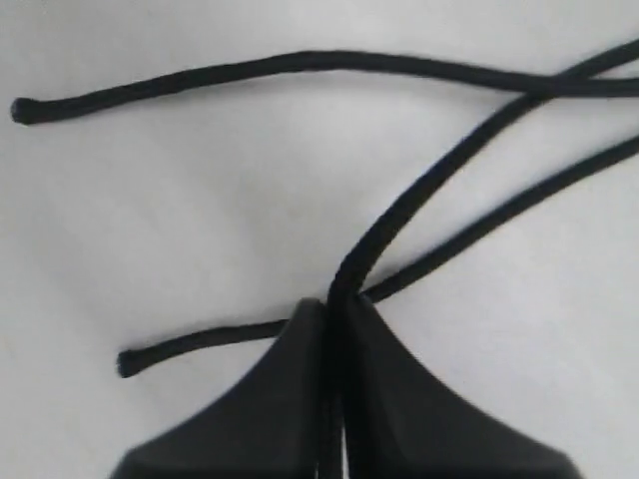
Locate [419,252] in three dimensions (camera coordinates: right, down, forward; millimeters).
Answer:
(39, 13, 191)

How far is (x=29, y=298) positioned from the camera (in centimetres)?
19.9

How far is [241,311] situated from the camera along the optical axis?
19.7 centimetres

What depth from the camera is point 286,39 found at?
7.20 inches

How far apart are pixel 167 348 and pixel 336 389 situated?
0.341 ft

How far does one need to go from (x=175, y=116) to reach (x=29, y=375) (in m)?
0.122

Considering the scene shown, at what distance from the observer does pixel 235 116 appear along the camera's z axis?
18.8 centimetres

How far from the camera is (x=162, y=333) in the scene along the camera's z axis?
0.652 feet

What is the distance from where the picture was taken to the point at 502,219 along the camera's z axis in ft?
0.610

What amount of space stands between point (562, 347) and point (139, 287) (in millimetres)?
168

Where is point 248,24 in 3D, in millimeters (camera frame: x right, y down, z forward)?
(-26, -72, 183)

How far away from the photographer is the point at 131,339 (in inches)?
7.86

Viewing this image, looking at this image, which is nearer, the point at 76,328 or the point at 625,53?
the point at 625,53

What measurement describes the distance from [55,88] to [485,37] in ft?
0.529

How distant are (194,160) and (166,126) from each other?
0.016 metres

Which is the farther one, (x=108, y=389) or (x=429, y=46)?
(x=108, y=389)

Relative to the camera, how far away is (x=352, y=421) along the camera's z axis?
0.311 feet

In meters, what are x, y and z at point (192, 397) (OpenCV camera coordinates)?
(-0.051, 0.073, 0.202)

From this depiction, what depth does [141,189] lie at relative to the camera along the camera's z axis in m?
0.193

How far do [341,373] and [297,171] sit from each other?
0.095 m

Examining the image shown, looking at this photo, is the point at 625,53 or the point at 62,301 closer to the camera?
the point at 625,53
